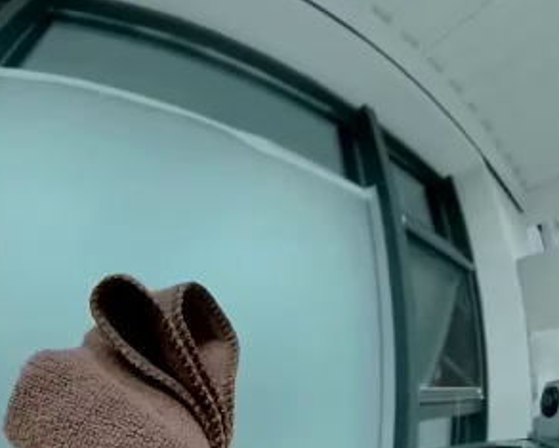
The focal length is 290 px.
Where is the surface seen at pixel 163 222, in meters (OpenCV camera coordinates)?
(-0.320, -0.016, 0.776)

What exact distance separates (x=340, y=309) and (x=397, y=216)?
54.7 centimetres

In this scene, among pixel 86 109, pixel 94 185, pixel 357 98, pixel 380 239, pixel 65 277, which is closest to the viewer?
pixel 65 277

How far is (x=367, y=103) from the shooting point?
67.70 inches

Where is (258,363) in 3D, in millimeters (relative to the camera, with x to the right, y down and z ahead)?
(-46, 389, 755)

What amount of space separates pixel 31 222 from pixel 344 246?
1083 mm

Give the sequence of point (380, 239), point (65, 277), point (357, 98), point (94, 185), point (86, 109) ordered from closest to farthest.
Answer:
point (65, 277), point (94, 185), point (86, 109), point (380, 239), point (357, 98)

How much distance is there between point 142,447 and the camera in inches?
2.08

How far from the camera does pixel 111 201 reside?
0.712 meters

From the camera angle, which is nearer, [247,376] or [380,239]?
[247,376]

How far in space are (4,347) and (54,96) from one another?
79.2cm

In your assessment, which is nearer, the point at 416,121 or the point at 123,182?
the point at 123,182

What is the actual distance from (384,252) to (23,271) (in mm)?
1305

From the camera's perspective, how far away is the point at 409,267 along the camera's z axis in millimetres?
1221

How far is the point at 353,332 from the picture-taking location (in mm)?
1045

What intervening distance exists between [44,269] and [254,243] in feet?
2.027

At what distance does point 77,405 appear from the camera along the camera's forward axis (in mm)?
56

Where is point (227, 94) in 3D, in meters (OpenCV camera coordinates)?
(-0.205, -0.590, 1.314)

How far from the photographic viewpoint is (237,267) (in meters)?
0.854

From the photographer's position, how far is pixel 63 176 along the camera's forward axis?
66.2 cm

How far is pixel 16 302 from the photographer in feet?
1.485

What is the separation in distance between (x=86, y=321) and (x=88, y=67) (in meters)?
0.999
